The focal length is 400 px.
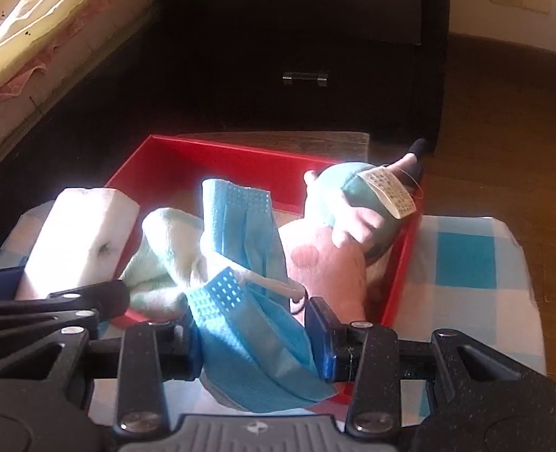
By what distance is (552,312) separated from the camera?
0.528 metres

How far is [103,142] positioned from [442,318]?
0.603 metres

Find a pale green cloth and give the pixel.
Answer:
(168, 262)

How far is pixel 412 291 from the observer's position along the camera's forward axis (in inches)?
12.42

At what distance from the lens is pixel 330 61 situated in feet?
2.279

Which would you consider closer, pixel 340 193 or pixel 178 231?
pixel 340 193

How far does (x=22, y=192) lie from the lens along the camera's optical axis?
1.608 feet

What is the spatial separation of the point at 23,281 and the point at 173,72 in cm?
70.9

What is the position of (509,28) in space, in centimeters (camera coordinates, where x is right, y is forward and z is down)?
(62.6, 82.9, -51.5)

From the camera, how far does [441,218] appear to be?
356 mm

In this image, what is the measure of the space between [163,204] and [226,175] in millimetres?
82

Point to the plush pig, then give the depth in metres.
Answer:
(333, 247), 0.245 metres

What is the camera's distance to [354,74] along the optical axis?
0.699m

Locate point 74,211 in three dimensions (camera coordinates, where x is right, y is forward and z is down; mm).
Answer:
(-111, 197, -7)

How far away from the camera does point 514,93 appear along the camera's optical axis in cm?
89.1

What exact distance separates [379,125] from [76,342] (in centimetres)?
77.3

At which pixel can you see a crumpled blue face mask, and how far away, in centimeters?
(247, 268), 13.1 centimeters

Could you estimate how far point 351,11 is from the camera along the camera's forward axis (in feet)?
1.939

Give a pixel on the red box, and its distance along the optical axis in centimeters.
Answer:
(404, 268), 25.5 centimeters

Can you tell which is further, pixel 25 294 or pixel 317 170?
pixel 317 170

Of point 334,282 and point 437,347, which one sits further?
point 334,282
